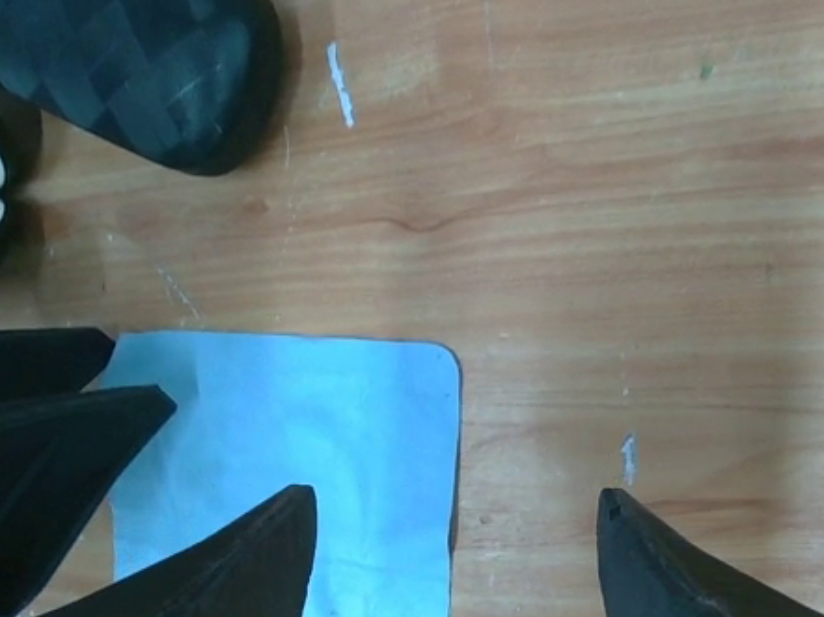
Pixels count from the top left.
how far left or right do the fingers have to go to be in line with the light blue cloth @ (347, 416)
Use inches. Roughly 1.5 inches to the left for the light blue cloth.
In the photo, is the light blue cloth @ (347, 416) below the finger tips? No.
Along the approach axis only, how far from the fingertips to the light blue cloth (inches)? Close to 2.7 inches.
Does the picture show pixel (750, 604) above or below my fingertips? In the picture, pixel (750, 604) is below the fingertips.
